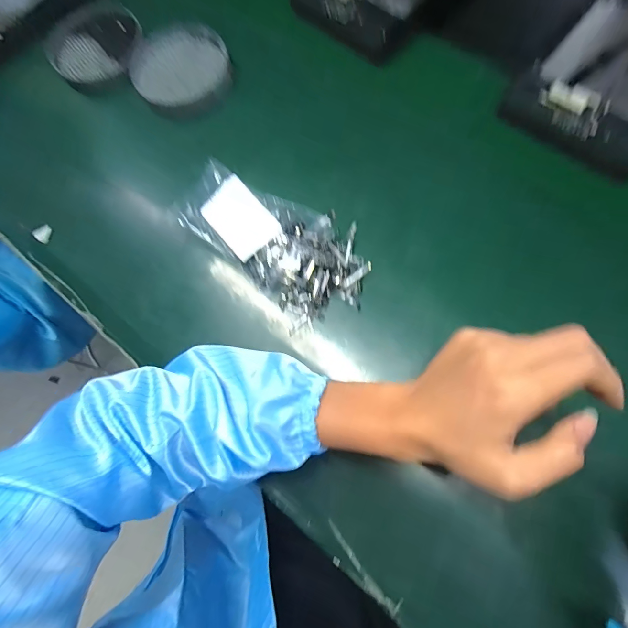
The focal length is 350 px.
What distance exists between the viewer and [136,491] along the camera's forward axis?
24.1 centimetres

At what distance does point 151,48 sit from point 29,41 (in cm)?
18.2

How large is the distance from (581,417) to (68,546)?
0.290 meters

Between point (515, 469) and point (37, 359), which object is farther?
point (37, 359)

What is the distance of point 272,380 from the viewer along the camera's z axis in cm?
25.7

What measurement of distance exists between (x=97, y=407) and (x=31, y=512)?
0.080 meters

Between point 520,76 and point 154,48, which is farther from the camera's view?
point 154,48

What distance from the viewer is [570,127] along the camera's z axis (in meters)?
0.350

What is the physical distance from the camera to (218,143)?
0.432m

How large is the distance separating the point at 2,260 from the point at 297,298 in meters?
0.564

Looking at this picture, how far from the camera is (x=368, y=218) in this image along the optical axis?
1.205 feet

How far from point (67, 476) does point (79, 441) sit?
0.033 m

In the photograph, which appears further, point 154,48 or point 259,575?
point 154,48

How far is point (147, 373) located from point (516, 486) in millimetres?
262

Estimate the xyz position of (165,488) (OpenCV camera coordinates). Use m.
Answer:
(-0.112, 0.134, 0.270)

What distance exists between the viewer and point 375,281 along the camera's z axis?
34.3cm

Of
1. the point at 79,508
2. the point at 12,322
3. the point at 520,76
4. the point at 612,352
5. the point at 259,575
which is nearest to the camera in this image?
the point at 79,508

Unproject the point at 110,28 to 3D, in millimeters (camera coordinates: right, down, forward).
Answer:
(-256, -360, 503)

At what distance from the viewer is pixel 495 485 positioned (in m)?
0.181

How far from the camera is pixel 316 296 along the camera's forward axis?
342 mm

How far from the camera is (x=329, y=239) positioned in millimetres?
354

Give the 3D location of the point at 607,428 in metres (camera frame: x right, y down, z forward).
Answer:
(0.248, 0.097, 0.275)

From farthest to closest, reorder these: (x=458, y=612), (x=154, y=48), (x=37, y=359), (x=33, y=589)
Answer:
(x=37, y=359) → (x=154, y=48) → (x=458, y=612) → (x=33, y=589)
